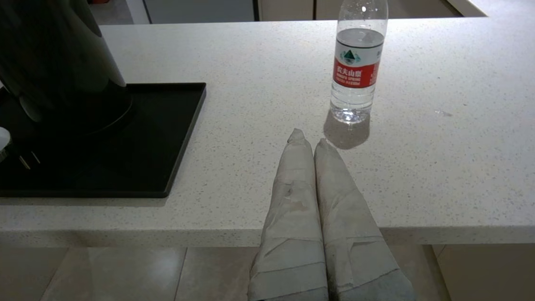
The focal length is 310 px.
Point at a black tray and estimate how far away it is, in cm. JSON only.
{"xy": [116, 163], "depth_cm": 40.9}
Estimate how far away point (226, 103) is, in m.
0.503
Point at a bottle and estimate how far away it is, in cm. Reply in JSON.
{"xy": [364, 13], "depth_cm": 35.8}
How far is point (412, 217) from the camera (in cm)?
34.2
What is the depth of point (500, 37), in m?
0.644
